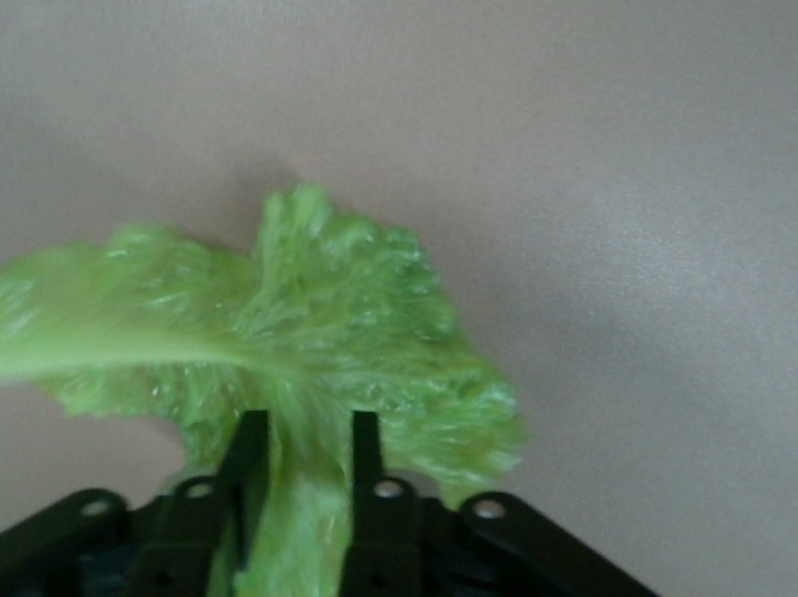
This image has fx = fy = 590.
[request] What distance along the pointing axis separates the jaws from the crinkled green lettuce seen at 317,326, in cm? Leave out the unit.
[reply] 1.3
